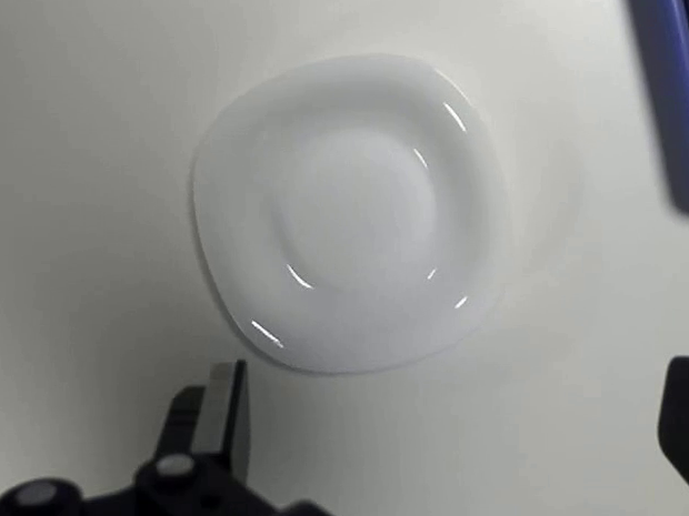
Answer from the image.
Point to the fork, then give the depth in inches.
No fork in view, so I can't say.
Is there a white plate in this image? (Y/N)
Y
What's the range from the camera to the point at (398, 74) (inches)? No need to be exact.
The depth is 21 in.
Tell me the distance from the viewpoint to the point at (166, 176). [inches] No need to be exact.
Somewhere near 22 in.
